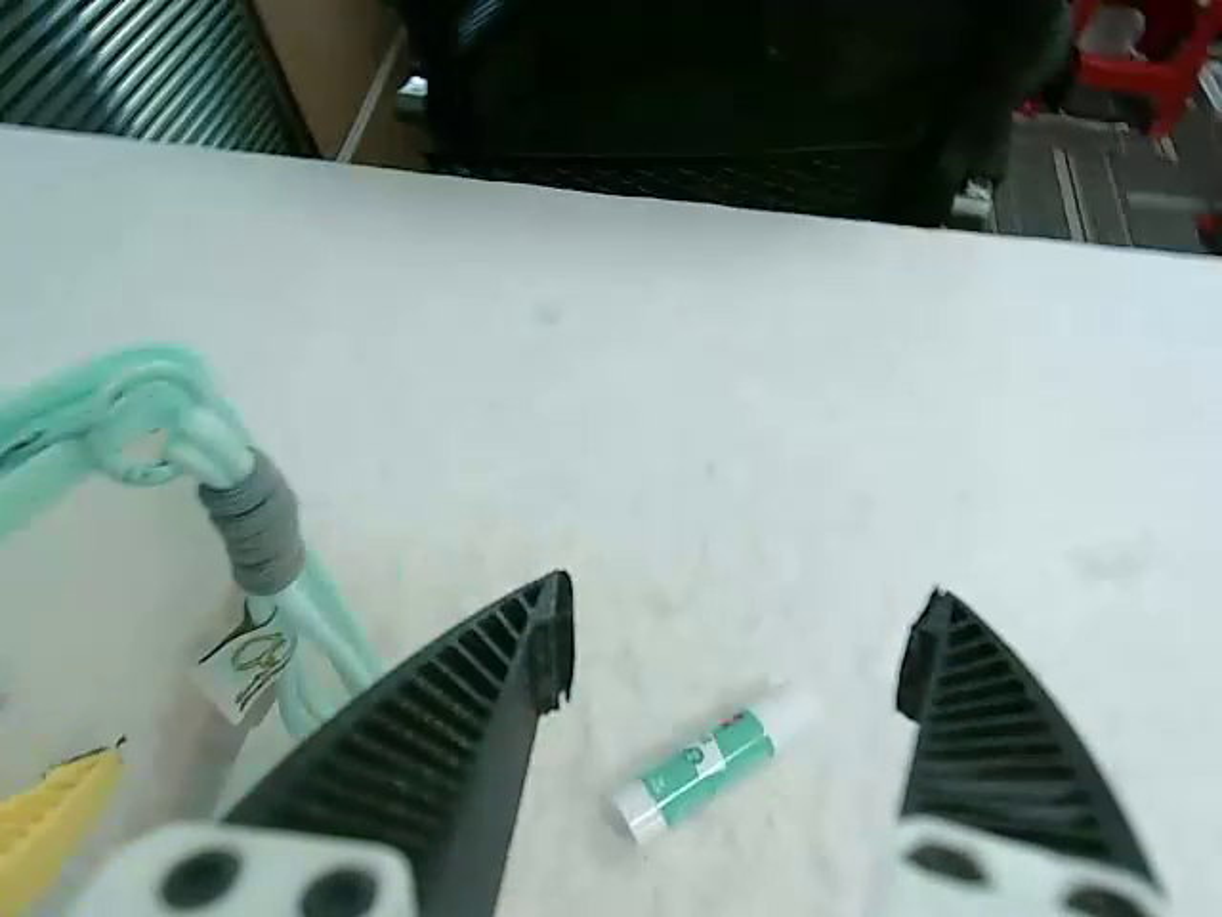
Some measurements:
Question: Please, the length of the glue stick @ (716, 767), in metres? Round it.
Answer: 0.08 metres

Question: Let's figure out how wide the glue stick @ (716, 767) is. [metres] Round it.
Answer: 0.02 metres

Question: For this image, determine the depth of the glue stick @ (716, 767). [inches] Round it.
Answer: 12 inches

